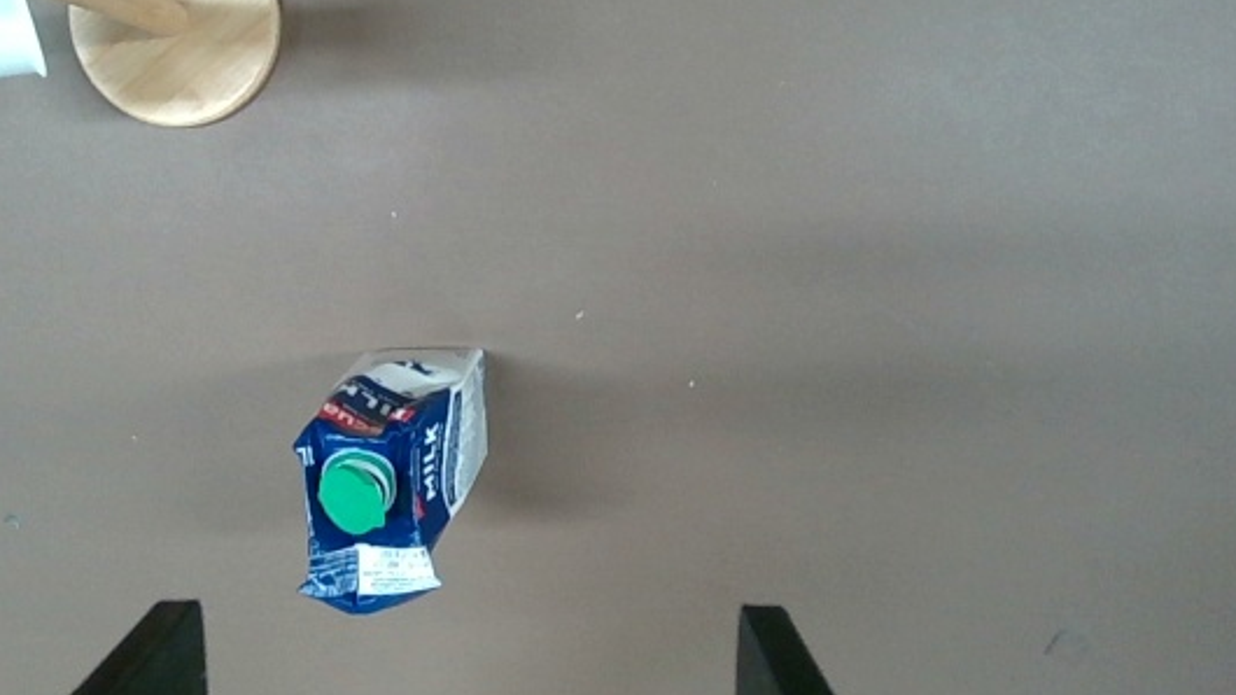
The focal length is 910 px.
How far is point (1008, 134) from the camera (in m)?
0.54
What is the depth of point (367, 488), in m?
0.39
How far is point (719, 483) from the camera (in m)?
0.58
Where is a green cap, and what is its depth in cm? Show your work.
Location: (357, 488)
Endpoints: (355, 451), (355, 535)
Size in pixels = 535 - 451 = 84 px
Actual size ≈ 3.6 cm
Depth = focal length × actual size / size in pixels = 910 × 3.6 / 84 = 39.0 cm
